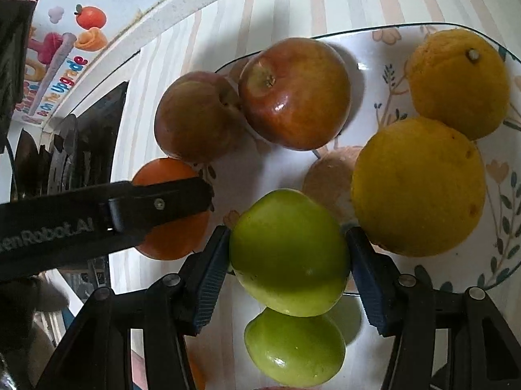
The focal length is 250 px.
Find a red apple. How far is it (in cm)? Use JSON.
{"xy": [295, 86], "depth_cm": 11.4}
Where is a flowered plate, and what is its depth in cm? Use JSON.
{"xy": [326, 178], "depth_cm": 15.8}
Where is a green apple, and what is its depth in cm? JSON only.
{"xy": [288, 249], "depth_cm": 9.1}
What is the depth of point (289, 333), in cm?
11.0
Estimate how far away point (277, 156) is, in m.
0.176
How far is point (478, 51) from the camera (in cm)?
7.6
